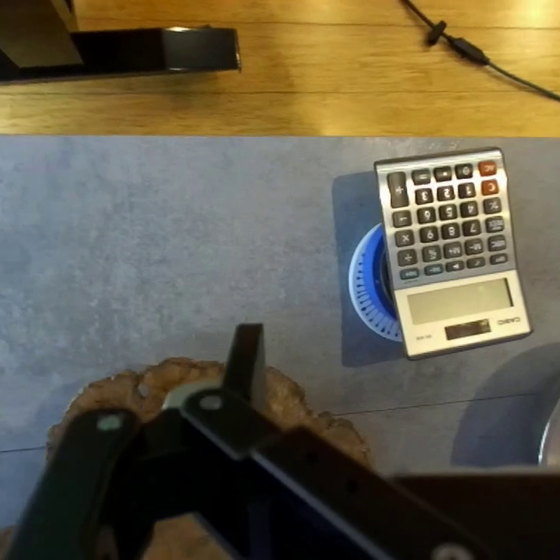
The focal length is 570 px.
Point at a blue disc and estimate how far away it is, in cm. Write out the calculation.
Position in the image: (365, 281)
Edges: (362, 238), (378, 334)
Span in pixels = sqrt((378 - 362)^2 + (334 - 238)^2) = 97 px
Real span: about 7.8 cm
Depth = focal length * real span / span in pixels = 570 * 7.8 / 97 = 45.8 cm
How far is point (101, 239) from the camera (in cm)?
41.3
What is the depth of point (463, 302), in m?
0.422
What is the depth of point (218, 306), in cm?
43.6
